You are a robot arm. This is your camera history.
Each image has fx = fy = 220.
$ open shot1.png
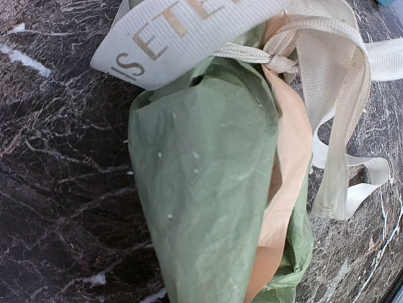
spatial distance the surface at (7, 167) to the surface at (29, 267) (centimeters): 5
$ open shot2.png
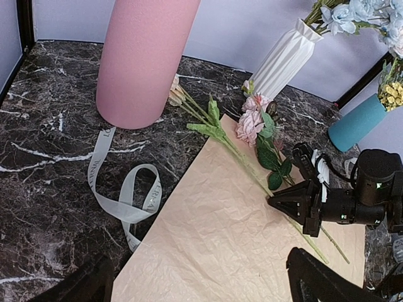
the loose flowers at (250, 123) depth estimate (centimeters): 40
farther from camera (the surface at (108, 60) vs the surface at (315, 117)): surface at (315, 117)
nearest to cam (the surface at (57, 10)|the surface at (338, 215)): surface at (338, 215)
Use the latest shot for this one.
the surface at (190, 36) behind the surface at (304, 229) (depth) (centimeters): 20
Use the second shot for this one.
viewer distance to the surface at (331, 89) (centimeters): 76
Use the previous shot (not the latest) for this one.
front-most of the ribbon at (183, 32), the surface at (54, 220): ribbon at (183, 32)
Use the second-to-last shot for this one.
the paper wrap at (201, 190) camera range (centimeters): 5
